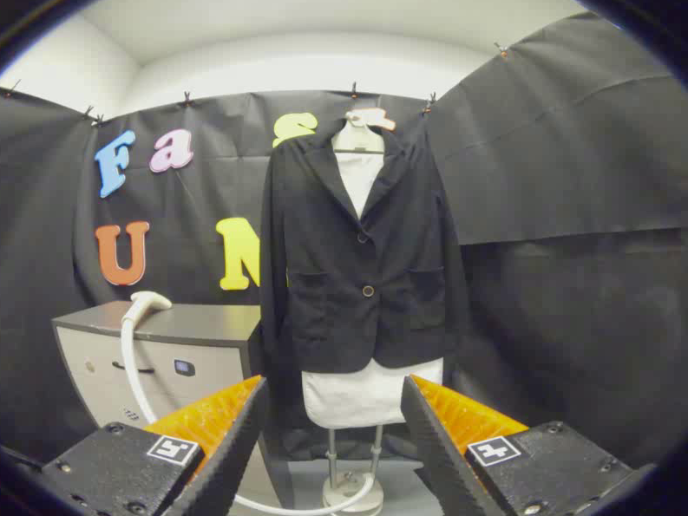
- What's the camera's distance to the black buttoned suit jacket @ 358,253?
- About 56.3 centimeters from the camera.
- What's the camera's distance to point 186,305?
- About 70.1 centimeters from the camera.
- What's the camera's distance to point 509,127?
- About 63.9 centimeters from the camera.
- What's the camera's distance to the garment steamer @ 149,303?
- About 53.2 centimeters from the camera.
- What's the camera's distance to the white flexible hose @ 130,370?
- About 33.3 centimeters from the camera.
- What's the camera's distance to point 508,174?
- About 68.7 centimeters from the camera.
